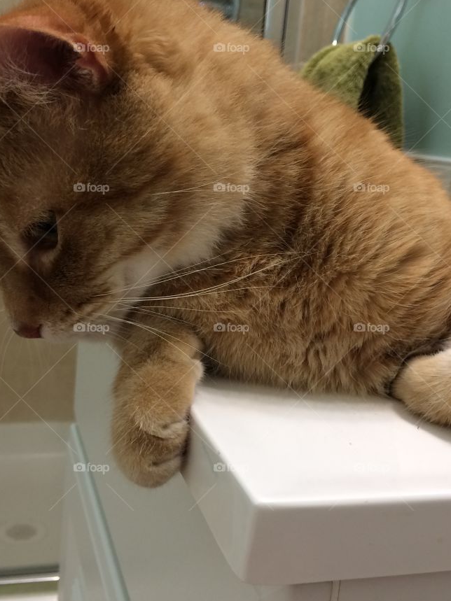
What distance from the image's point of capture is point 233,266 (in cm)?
56

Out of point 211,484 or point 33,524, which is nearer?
point 211,484

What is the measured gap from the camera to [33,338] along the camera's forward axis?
64 cm

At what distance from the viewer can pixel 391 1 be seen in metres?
1.12

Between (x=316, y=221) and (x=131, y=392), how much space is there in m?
0.20

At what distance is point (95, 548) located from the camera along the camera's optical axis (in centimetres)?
72

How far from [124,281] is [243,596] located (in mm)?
302

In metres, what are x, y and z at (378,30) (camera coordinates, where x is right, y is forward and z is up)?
(0.27, 1.17, 0.48)

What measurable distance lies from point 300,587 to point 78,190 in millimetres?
359

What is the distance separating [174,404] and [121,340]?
0.15 meters

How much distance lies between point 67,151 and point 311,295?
0.24m

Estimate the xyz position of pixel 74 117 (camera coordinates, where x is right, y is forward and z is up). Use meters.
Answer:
(-0.13, 0.56, 0.15)

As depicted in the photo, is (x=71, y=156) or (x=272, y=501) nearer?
(x=272, y=501)

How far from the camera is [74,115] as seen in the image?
56 centimetres

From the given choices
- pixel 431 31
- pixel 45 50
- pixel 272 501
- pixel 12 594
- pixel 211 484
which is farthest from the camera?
pixel 12 594

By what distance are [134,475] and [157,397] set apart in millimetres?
57

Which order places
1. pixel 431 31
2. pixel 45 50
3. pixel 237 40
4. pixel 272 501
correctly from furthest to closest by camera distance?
pixel 431 31, pixel 237 40, pixel 45 50, pixel 272 501

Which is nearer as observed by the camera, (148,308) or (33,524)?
(148,308)

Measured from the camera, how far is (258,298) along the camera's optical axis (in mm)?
537

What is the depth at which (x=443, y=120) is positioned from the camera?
3.30 ft

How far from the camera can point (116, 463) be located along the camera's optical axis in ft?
1.65

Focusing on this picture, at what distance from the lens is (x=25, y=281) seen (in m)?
0.61

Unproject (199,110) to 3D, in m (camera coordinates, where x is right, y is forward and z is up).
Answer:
(-0.02, 0.58, 0.17)
